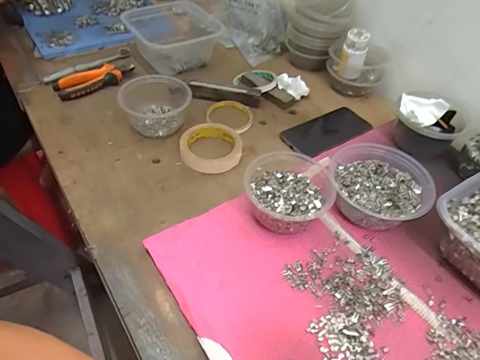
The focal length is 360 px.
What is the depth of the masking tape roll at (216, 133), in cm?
58.9
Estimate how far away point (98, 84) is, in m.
0.67
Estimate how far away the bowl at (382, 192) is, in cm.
50.8
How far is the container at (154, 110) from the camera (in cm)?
61.7
